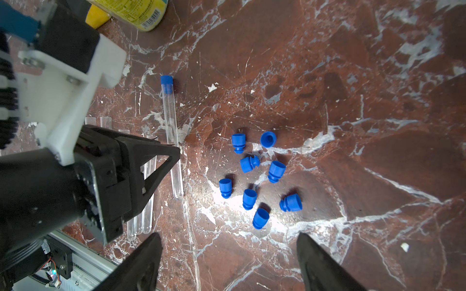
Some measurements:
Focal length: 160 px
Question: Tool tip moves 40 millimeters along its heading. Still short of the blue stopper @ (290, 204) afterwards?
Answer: yes

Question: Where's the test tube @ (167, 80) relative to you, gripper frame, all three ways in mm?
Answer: left: 81 millimeters, up: 64 millimeters, forward: 166 millimeters

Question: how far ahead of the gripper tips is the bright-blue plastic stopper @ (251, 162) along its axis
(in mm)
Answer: approximately 93 millimeters

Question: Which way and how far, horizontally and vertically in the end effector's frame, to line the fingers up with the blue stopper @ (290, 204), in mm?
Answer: right: 64 millimeters, down: 38 millimeters

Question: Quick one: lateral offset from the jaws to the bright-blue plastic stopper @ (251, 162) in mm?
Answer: right: 25 millimeters

